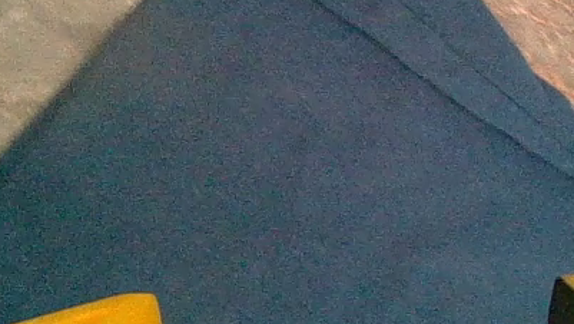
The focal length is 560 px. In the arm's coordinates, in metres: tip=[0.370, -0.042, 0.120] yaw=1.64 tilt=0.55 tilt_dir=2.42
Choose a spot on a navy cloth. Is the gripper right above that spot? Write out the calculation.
Navy cloth: pixel (311, 149)
Where the gripper would land: (233, 179)
Error right in the image ≈ 0.028 m
Error up in the image ≈ 0.008 m
Image right, in the arm's axes = (cos(yaw), sin(yaw)) = (cos(1.64), sin(1.64)) = (-0.069, 0.998)
Image up, in the arm's axes = (-sin(yaw), cos(yaw)) = (-0.998, -0.069)
Move = error right * image right + error up * image up = 0.028 * (-0.069, 0.998) + 0.008 * (-0.998, -0.069) = (-0.010, 0.027) m
Target = tip + move = (0.370, -0.042) + (-0.010, 0.027) = (0.360, -0.015) m
Distance to move = sqrt((-0.010)^2 + 0.027^2) = 0.029 m
Lined up (within 0.02 m)? 0.029 >= 0.02, so no
